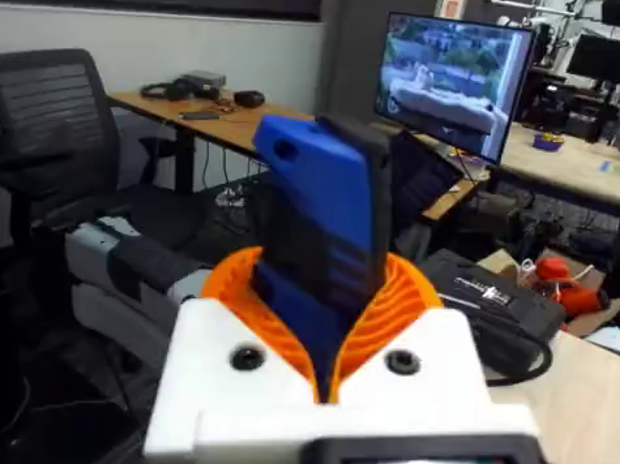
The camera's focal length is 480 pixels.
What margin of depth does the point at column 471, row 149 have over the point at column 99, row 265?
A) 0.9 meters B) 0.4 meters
A) 0.9 meters
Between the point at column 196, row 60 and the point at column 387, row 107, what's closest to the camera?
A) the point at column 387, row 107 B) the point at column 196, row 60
A) the point at column 387, row 107
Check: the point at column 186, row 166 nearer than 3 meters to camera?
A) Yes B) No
A) Yes
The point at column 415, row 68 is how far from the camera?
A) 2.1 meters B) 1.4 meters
B) 1.4 meters
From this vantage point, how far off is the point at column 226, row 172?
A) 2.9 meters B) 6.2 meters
A) 2.9 meters
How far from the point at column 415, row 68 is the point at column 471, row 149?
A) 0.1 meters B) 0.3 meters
B) 0.3 meters
